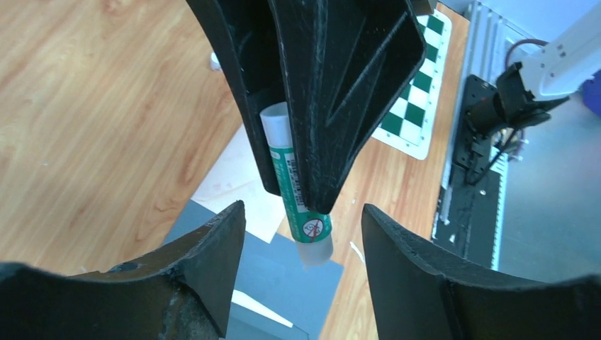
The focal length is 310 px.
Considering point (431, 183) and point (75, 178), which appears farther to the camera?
point (431, 183)

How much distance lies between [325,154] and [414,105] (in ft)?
1.54

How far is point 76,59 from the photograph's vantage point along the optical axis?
1.244 feet

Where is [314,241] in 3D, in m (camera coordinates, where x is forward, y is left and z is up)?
(0.136, -0.004, -0.031)

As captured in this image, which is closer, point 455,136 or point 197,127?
point 197,127

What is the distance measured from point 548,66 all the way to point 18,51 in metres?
0.65

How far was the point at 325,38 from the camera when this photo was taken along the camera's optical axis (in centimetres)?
9.0

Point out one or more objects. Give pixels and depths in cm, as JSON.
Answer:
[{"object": "glue stick", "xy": [286, 170], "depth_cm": 11.9}]

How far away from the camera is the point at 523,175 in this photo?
22.38 inches

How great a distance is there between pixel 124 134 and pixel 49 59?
5.05 inches

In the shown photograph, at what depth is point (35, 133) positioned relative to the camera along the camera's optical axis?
34.4 cm

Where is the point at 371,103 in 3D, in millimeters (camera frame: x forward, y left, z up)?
(125, -27, 28)

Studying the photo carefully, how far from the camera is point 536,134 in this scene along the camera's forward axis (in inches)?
24.13

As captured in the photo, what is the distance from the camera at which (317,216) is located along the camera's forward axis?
0.13 m

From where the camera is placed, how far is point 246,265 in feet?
1.23

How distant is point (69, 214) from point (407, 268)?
383mm

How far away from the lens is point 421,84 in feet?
1.80

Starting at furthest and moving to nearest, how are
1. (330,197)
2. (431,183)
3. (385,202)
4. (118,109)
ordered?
(431,183), (385,202), (118,109), (330,197)
